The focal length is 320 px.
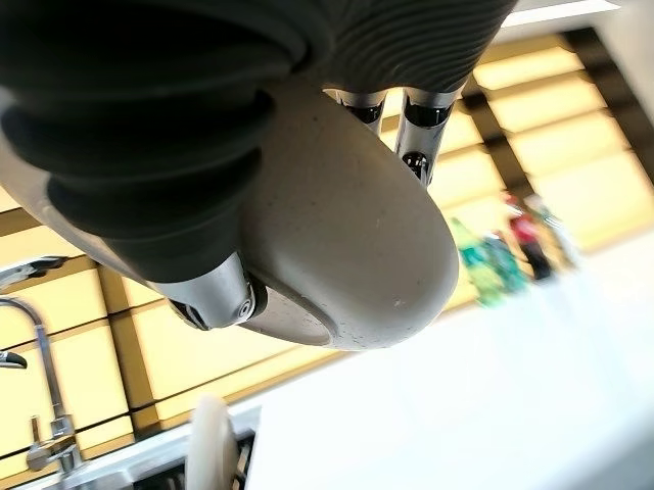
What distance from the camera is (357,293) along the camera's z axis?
9.5cm

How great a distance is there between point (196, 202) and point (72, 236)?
69mm

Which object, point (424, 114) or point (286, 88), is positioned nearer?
point (286, 88)

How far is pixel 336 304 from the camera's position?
9.7cm

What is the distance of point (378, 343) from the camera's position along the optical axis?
10.9 centimetres

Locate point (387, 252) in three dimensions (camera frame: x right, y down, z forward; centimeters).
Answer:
(2.2, -0.2, 9.3)

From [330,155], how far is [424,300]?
0.170ft

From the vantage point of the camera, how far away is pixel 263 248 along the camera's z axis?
88 mm

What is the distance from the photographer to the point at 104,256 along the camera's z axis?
3.88 inches

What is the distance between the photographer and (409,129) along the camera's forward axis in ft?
0.451

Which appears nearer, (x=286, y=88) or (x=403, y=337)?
(x=286, y=88)

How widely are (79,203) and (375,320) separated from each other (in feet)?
0.261

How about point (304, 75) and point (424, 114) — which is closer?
point (304, 75)

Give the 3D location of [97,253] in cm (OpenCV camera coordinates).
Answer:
(-6.8, -0.2, 10.3)

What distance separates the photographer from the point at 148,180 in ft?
0.187

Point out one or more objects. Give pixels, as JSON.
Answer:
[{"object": "plate", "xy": [347, 255]}]

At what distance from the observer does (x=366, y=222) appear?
0.090 metres

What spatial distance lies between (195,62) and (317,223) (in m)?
0.049
